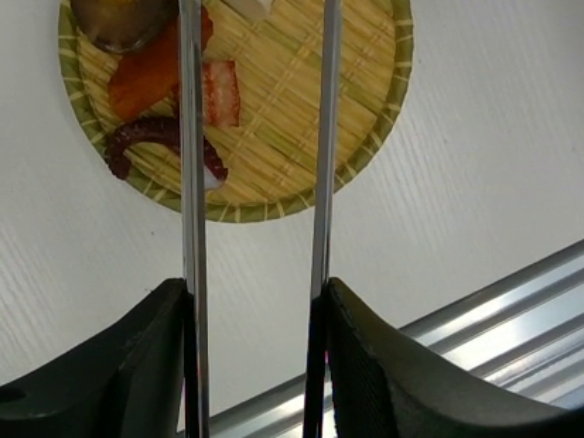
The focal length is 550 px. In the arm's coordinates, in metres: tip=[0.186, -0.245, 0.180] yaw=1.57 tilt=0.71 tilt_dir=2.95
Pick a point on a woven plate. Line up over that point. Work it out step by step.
Woven plate: at (355, 37)
Spot straight below the gripper: (213, 207)
Gap right in the picture ≈ 0.077 m
Gap up in the picture ≈ 0.088 m
Picture right, in the arm's axes = (cos(yaw), sin(yaw)) = (cos(1.57), sin(1.57)) = (0.001, 1.000)
Picture up, in the arm's axes = (-sin(yaw), cos(yaw)) = (-1.000, 0.001)
Move = gap right · picture right + gap up · picture up = 0.077 · (0.001, 1.000) + 0.088 · (-1.000, 0.001) = (-0.088, 0.077) m
Goal = tip + move = (0.186, -0.245) + (-0.088, 0.077) = (0.098, -0.168) m
Distance to move = √((-0.088)² + 0.077²) = 0.117 m
Lined up before the move (within 0.02 m)? 0.117 ≥ 0.02, so no
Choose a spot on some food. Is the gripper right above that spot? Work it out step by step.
Food: at (150, 78)
Spot straight below the gripper: (213, 207)
Gap right in the picture ≈ -0.029 m
Gap up in the picture ≈ 0.066 m
Picture right, in the arm's axes = (cos(yaw), sin(yaw)) = (cos(1.57), sin(1.57)) = (0.001, 1.000)
Picture up, in the arm's axes = (-sin(yaw), cos(yaw)) = (-1.000, 0.001)
Move = gap right · picture right + gap up · picture up = -0.029 · (0.001, 1.000) + 0.066 · (-1.000, 0.001) = (-0.066, -0.029) m
Goal = tip + move = (0.186, -0.245) + (-0.066, -0.029) = (0.120, -0.274) m
Distance to move = √((-0.066)² + (-0.029)²) = 0.072 m
Lined up (within 0.02 m)? 0.072 ≥ 0.02, so no
